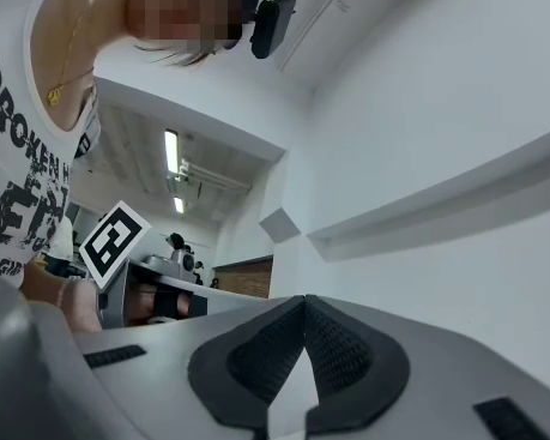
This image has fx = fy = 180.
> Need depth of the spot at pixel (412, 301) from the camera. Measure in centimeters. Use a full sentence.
The distance between the camera and the spot at pixel (412, 301) comes out to 55 centimetres.
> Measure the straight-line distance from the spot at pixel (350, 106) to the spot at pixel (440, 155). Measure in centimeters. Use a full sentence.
The spot at pixel (350, 106) and the spot at pixel (440, 155) are 82 centimetres apart.
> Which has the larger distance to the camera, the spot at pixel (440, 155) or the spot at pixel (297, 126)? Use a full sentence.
Of the spot at pixel (440, 155) and the spot at pixel (297, 126), the camera is farther from the spot at pixel (297, 126).
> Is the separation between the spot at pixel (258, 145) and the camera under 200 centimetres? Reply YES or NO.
YES
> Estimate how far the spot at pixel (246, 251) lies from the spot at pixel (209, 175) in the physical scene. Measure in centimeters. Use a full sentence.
The distance of the spot at pixel (209, 175) from the spot at pixel (246, 251) is about 160 centimetres.
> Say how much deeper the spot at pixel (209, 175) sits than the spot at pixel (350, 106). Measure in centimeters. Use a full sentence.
With the spot at pixel (350, 106) set to zero depth, the spot at pixel (209, 175) sits at 219 centimetres.
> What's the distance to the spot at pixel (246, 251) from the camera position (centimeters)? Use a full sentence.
The distance between the lens and the spot at pixel (246, 251) is 254 centimetres.
